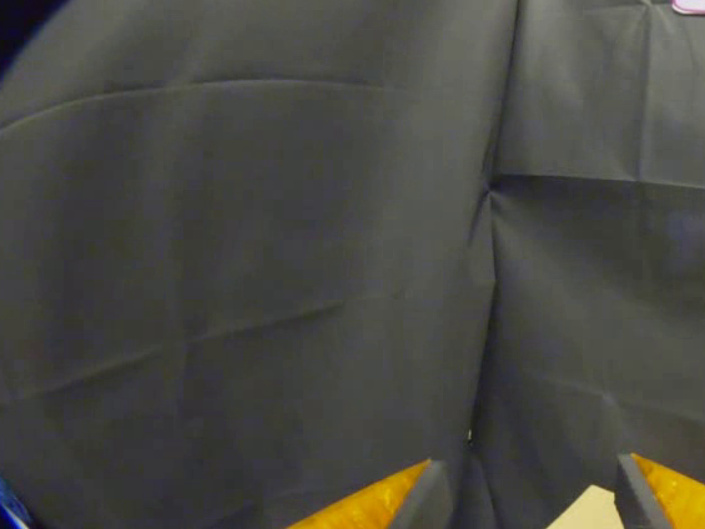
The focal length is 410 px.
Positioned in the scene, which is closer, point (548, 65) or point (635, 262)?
point (635, 262)

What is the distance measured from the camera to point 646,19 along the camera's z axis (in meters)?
0.406

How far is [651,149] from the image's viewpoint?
439 mm

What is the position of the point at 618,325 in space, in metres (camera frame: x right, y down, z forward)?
(0.408, 0.107, 0.511)

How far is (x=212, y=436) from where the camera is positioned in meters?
0.616

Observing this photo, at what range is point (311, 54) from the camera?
0.563 metres

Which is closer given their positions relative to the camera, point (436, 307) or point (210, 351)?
point (210, 351)

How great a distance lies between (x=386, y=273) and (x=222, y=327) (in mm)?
288

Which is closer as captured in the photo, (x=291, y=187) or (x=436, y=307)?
(x=291, y=187)

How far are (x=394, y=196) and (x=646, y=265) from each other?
420 millimetres

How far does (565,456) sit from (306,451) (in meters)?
0.512

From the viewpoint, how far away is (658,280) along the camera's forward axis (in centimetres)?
44.9

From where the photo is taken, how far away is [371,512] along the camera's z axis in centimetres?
10.4

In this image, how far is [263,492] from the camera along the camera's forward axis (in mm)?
658

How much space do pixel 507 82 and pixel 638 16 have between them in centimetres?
28.8

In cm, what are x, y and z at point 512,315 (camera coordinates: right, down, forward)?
(29.5, 10.7, 69.1)

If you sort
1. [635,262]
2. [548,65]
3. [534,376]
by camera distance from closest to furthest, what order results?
[635,262], [548,65], [534,376]

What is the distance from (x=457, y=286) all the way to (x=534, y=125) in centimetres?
36.2

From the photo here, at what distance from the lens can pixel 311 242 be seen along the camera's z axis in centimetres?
62.5

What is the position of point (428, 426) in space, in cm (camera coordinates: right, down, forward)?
(13.3, 37.1, 74.2)

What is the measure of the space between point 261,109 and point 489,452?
913 mm

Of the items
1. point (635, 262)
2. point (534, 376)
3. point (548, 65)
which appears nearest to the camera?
point (635, 262)

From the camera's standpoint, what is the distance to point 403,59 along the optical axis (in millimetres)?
605
